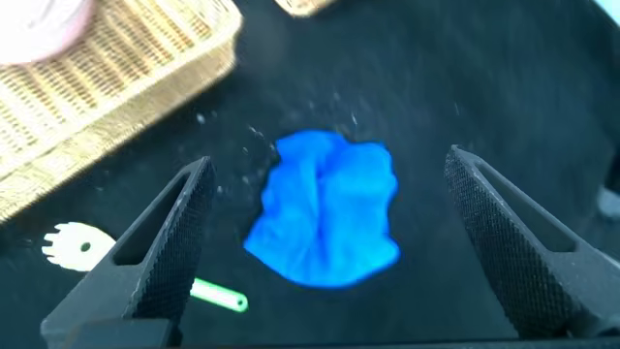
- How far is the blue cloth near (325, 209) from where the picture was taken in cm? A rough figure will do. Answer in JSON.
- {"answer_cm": 29}
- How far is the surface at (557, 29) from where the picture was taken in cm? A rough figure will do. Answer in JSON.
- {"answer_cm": 53}
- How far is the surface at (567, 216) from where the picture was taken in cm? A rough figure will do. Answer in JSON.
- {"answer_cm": 43}
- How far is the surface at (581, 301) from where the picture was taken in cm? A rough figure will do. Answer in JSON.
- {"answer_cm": 6}
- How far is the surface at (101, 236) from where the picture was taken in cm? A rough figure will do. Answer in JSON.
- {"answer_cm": 28}
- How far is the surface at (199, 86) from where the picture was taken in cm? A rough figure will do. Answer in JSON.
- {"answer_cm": 33}
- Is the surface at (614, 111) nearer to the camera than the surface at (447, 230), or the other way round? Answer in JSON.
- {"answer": "surface at (447, 230)"}
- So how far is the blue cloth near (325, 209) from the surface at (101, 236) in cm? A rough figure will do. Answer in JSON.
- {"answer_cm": 20}
